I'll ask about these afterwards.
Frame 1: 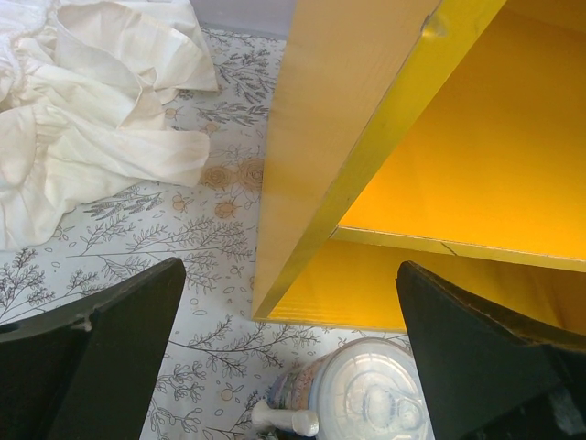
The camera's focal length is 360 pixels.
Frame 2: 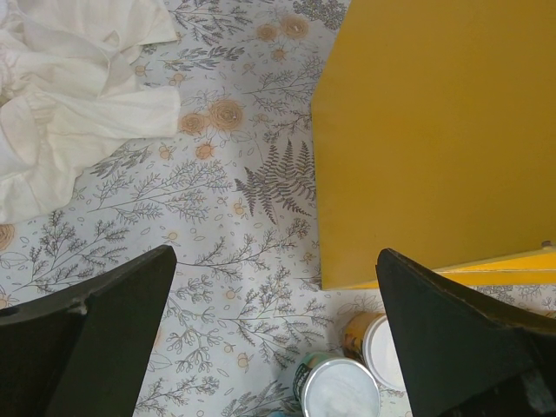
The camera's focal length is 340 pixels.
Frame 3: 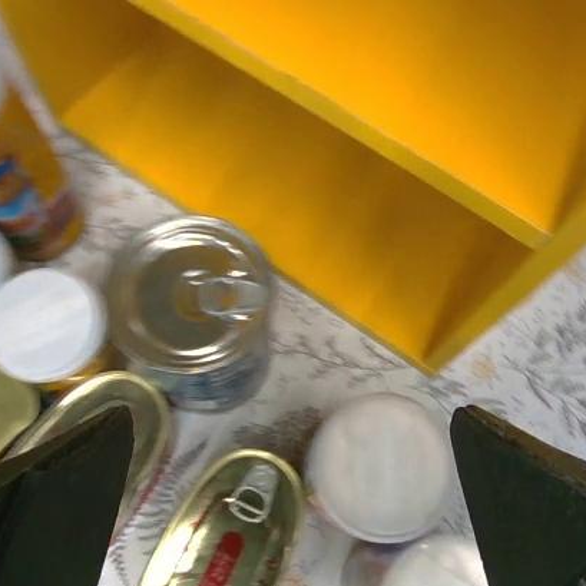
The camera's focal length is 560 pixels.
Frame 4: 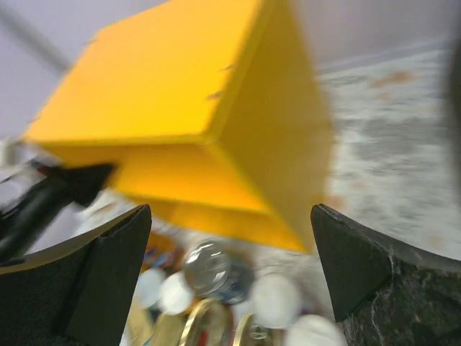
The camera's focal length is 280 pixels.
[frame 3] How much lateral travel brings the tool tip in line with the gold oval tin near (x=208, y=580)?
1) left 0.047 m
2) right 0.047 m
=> 1)
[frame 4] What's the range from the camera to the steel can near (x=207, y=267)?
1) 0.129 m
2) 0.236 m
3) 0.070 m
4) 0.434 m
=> 4)
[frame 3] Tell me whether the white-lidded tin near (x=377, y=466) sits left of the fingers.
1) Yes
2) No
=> 2)
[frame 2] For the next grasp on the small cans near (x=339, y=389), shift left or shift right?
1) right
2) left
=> 1)
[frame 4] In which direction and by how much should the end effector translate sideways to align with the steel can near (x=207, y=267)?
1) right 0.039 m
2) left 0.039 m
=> 2)
